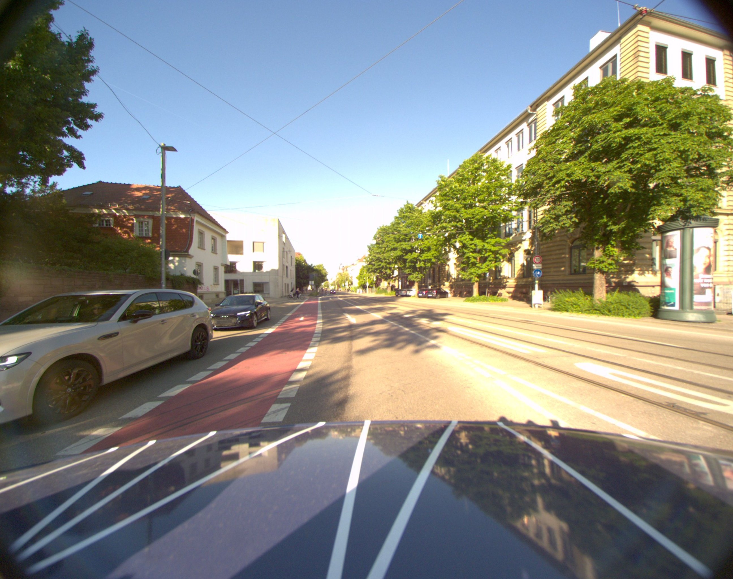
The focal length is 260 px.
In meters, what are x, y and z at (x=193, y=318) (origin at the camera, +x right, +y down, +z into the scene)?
(-4.07, 0.61, 6.01)

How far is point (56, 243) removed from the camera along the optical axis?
36.4ft

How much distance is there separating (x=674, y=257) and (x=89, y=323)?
19.8 m

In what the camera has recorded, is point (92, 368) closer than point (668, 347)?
Yes

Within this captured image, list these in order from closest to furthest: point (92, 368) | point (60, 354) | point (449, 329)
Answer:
point (60, 354) < point (92, 368) < point (449, 329)

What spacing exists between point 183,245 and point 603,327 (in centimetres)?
2728

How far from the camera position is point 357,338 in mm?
8609

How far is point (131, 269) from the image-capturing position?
46.1ft

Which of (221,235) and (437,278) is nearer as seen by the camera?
(221,235)

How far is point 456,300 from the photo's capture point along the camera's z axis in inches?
1195

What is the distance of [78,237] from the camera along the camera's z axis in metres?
11.7

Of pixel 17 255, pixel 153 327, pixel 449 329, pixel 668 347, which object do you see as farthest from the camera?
pixel 17 255

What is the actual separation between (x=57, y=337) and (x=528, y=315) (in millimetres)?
17773

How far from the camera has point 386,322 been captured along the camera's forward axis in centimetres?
1218

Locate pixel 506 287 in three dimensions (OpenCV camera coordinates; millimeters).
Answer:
(15780, -615, 29290)

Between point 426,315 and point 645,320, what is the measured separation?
1011 centimetres

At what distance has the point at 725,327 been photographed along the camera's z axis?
10.2 meters

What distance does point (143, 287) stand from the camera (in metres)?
14.6

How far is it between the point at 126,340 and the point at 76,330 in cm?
62

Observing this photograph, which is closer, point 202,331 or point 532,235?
point 202,331

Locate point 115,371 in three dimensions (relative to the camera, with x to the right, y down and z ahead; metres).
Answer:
(-3.86, 1.20, 3.94)

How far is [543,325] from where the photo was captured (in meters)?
11.0

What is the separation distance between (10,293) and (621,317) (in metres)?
24.6
